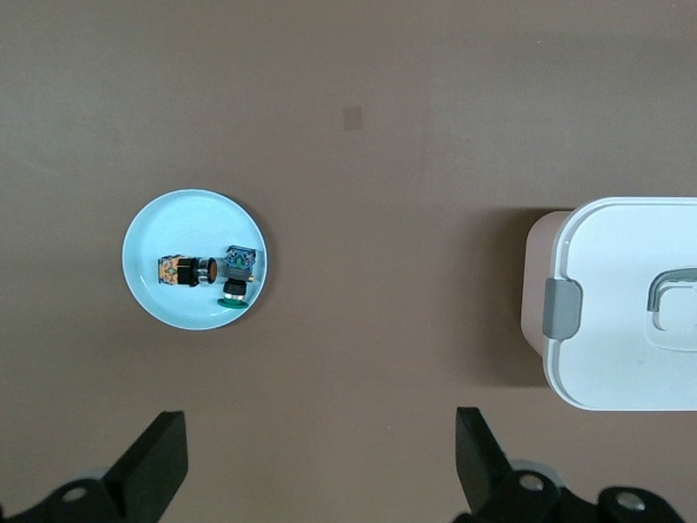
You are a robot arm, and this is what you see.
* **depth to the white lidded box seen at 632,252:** 18.7 inches
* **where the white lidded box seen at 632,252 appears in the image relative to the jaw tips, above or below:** above
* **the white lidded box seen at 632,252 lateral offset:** 11.9 inches to the right
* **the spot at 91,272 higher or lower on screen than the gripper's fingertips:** higher
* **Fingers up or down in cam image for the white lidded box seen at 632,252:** up
